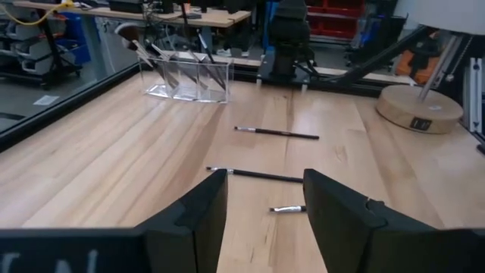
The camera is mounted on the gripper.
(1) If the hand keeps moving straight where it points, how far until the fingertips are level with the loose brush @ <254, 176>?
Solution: 19.2 cm.
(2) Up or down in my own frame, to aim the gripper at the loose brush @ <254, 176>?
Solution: Down.
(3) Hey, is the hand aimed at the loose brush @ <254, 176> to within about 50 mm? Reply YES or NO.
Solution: NO.
